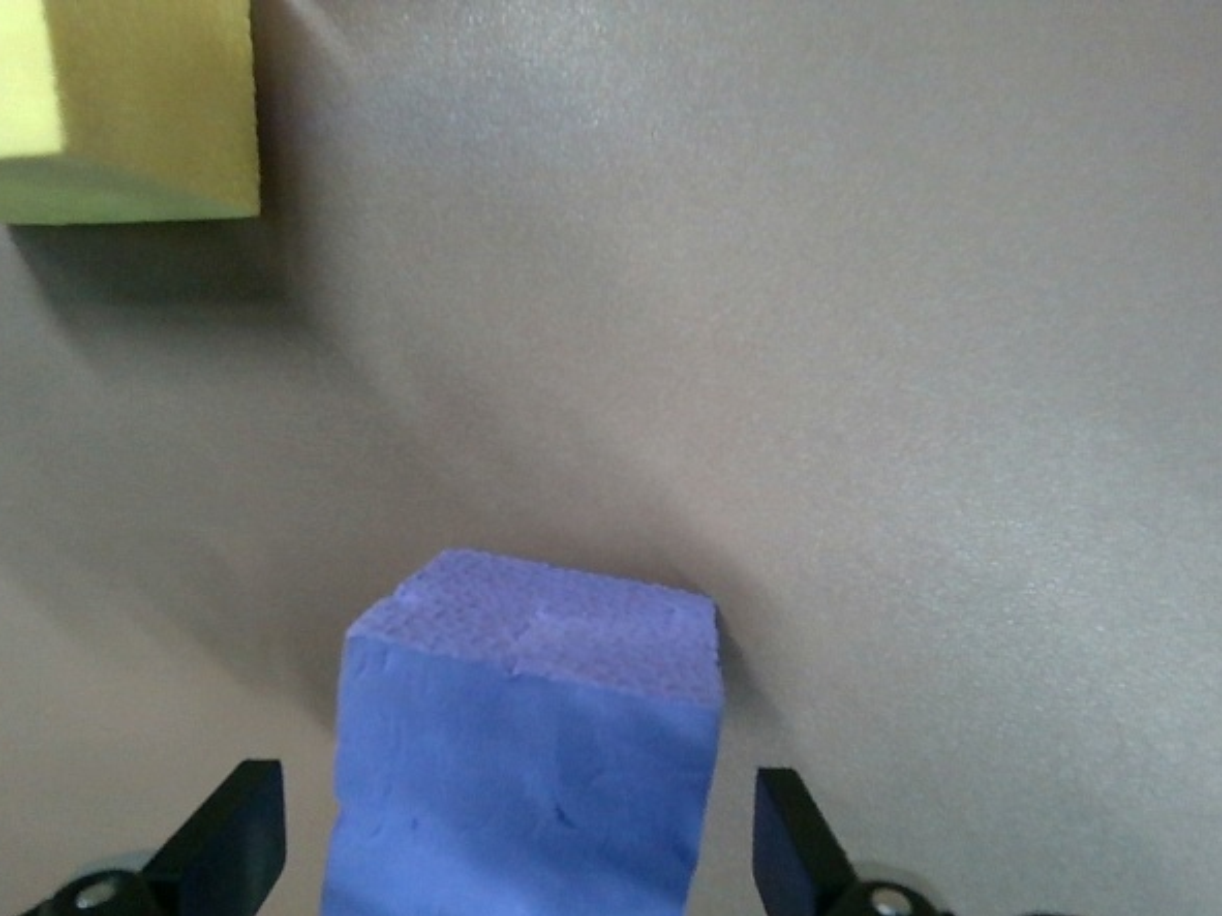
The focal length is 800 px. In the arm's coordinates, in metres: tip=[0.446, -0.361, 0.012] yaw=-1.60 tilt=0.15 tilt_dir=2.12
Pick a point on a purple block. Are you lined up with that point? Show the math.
Purple block: pixel (530, 708)
Where the gripper would land: (520, 808)
Offset right in the image: about 0.010 m
Offset up in the image: about 0.039 m
Image right, in the arm's axes = (cos(yaw), sin(yaw)) = (cos(-1.60), sin(-1.60)) = (-0.029, -1.000)
Image up, in the arm's axes = (-sin(yaw), cos(yaw)) = (1.000, -0.029)
Move = offset right * image right + offset up * image up = 0.010 * (-0.029, -1.000) + 0.039 * (1.000, -0.029) = (0.039, -0.011) m
Target = tip + move = (0.446, -0.361) + (0.039, -0.011) = (0.485, -0.372) m
Distance to move = sqrt(0.039^2 + (-0.011)^2) = 0.041 m
Lined up (within 0.02 m)? 0.041 >= 0.02, so no
